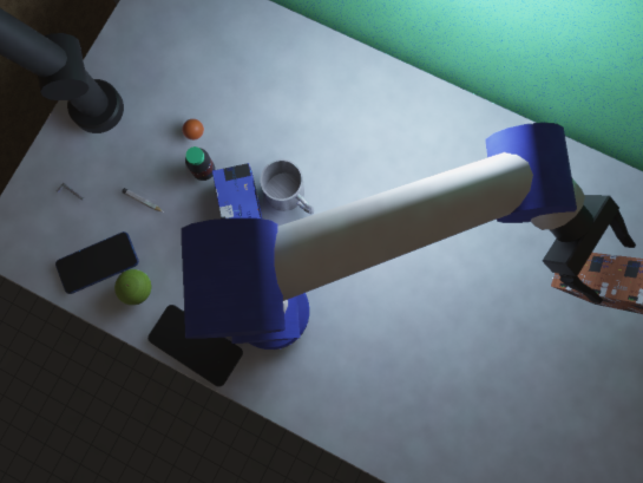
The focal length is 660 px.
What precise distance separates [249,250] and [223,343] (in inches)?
21.43

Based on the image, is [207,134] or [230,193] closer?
[230,193]

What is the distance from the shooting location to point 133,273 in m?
1.136

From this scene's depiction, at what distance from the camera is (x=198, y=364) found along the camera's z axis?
115.1 cm

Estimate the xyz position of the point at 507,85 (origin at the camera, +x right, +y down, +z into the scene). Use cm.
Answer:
(33.5, -28.1, 119.2)

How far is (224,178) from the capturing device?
1.139 m

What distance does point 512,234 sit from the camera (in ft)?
3.930

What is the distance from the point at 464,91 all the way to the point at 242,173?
44.9 cm

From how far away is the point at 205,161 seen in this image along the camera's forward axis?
1.148 m

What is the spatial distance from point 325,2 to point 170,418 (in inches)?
49.38

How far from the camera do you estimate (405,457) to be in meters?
1.133

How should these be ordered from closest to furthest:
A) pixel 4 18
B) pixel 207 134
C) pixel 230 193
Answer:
pixel 4 18, pixel 230 193, pixel 207 134

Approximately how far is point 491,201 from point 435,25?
0.441 metres

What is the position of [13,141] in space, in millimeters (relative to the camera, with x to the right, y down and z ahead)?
(-757, -246, 1599)

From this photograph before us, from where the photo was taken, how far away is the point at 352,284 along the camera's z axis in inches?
46.57

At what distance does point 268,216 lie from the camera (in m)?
1.204

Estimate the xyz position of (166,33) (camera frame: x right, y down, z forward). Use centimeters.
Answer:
(-30.0, -40.3, 126.5)

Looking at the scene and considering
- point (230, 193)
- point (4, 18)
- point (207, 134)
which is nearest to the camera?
point (4, 18)

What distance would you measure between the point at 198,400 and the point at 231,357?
0.828m

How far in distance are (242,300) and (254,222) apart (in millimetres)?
79

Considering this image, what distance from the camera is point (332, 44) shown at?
4.137 ft

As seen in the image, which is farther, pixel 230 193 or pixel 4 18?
pixel 230 193
